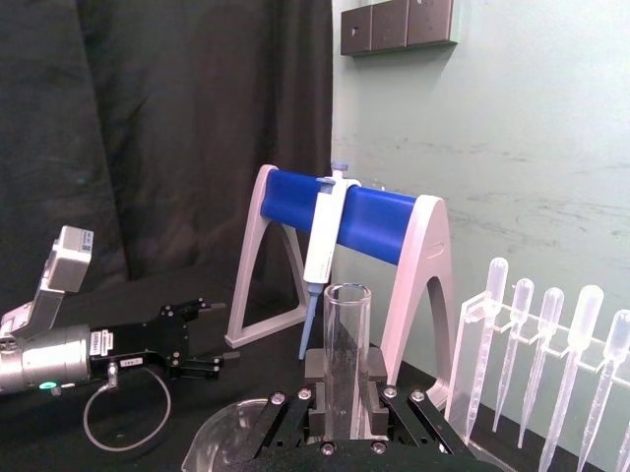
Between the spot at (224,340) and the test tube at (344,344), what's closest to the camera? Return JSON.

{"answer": "test tube at (344,344)"}

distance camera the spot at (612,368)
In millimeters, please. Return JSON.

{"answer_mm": 281}

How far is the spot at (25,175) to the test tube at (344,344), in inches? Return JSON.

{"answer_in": 29.1}

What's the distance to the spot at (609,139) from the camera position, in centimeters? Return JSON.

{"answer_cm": 57.3}

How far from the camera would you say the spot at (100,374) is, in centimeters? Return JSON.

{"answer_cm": 39.5}

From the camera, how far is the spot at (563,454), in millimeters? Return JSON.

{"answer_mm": 411}

